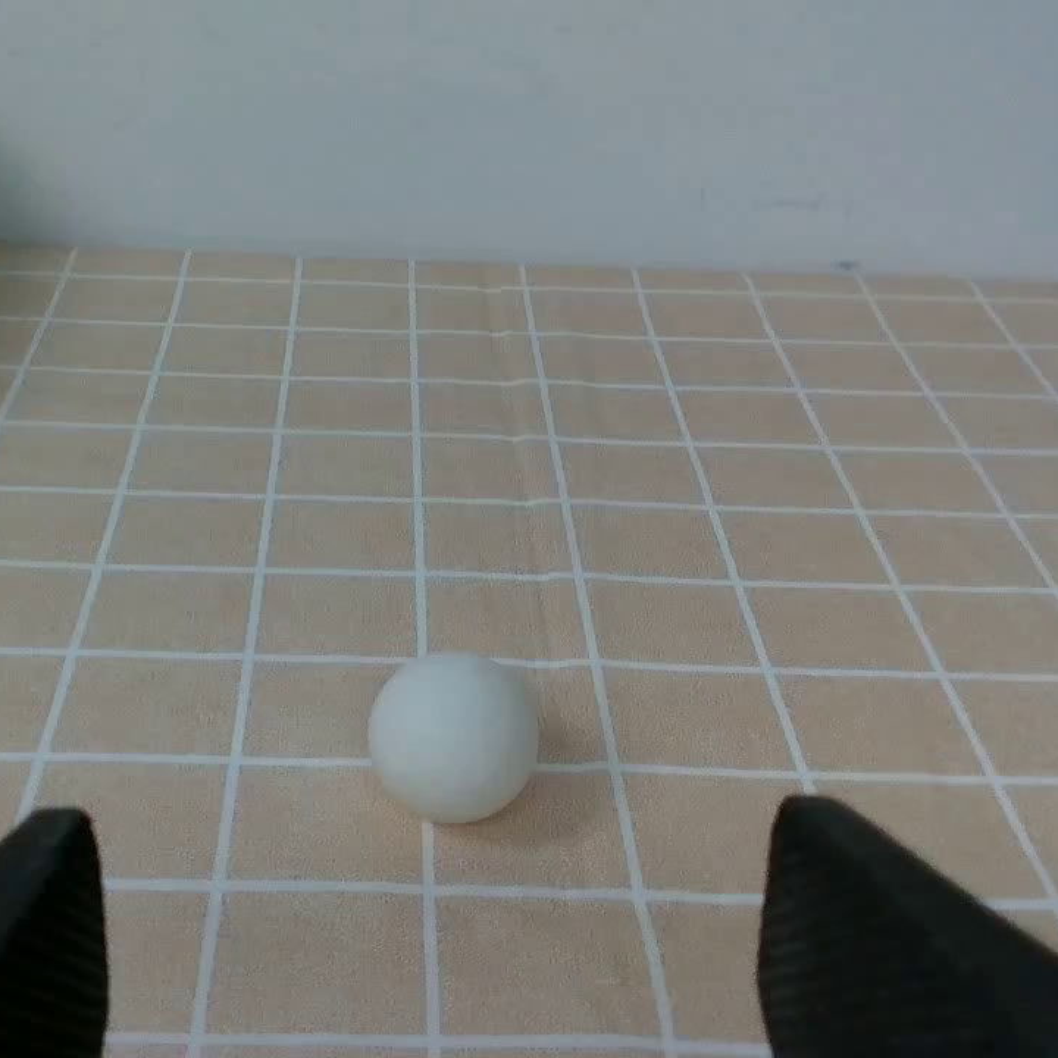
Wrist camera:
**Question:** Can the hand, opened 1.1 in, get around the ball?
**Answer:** No

